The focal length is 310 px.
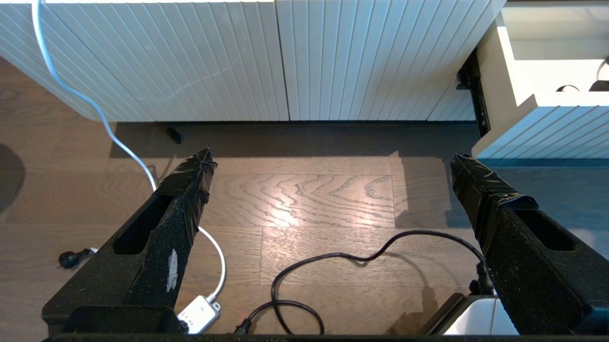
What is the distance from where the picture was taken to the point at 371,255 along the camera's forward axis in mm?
714

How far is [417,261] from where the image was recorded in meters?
0.70

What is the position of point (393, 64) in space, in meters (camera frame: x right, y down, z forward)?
(0.147, -0.185, 0.513)

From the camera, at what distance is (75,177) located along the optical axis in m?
0.79

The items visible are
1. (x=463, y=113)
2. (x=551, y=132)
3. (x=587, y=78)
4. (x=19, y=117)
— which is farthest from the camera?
(x=19, y=117)

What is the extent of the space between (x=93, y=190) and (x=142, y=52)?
465 millimetres

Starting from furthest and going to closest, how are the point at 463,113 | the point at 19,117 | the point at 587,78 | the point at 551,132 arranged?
the point at 19,117 > the point at 463,113 > the point at 587,78 > the point at 551,132

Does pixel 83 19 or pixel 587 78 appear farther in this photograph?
pixel 587 78

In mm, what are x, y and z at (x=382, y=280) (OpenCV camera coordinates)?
(174, 233, 694)

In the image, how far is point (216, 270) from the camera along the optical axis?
2.312 feet

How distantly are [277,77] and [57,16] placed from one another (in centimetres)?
31.7

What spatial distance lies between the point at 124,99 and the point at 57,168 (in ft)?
1.23

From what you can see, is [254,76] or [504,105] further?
[254,76]

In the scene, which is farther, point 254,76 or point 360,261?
point 360,261

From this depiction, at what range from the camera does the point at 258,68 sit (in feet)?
1.71

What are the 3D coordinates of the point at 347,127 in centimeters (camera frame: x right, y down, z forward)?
(11.3, -12.8, 82.1)

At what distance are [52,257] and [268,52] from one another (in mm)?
714

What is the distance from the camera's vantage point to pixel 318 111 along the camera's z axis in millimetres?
648

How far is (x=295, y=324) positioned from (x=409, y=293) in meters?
0.26

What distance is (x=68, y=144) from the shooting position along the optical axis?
0.82m

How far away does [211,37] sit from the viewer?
457 mm

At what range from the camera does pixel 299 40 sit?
46.4cm

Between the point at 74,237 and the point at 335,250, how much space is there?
0.63 metres
